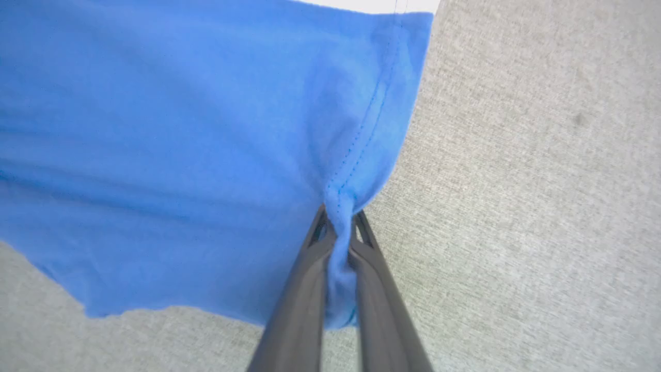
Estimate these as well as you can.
Compute the norm of the vector from the spot at pixel (x=468, y=284) to the spot at pixel (x=178, y=255). Report lengths in m.
0.133 meters
Quick one: depth of the spot at pixel (x=585, y=36)? Report lengths in m.
0.139 meters
Estimate depth: the spot at pixel (x=468, y=284). Report lengths in m.
0.121 meters
